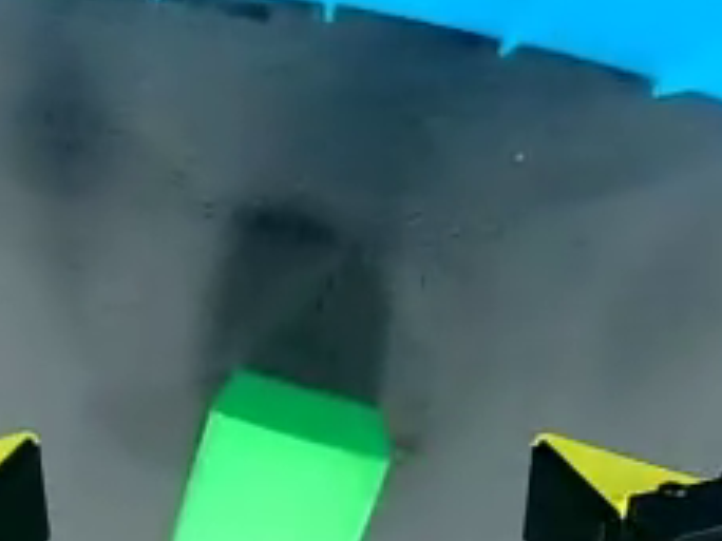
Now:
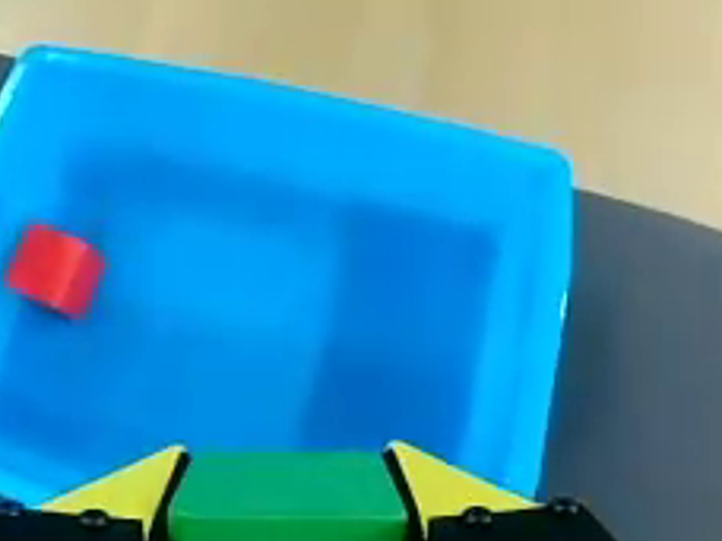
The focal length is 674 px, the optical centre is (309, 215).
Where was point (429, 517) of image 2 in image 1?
moved
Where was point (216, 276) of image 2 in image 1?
out of view
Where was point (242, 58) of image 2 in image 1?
out of view
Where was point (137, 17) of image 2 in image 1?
out of view
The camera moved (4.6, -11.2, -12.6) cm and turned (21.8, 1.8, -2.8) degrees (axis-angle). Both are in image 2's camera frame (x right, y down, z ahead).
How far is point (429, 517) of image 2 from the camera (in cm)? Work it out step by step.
Match in image 1: it moved, so can't triangulate
Estimated depth ≈ 8.9 cm
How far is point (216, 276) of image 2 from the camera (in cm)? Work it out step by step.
Match in image 1: out of view, so can't triangulate
Estimated depth ≈ 29.1 cm
